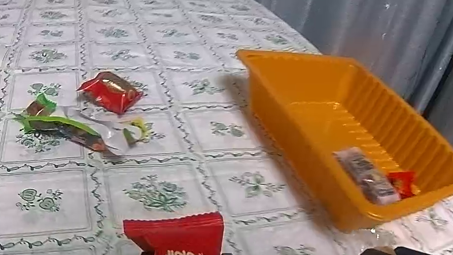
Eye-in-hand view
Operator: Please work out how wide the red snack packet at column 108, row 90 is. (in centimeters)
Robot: That'd be about 3.8 centimeters.
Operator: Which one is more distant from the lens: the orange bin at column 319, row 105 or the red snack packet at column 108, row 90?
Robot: The orange bin is the more distant one.
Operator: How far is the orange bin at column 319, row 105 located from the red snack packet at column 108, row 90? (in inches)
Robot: roughly 11.6 inches
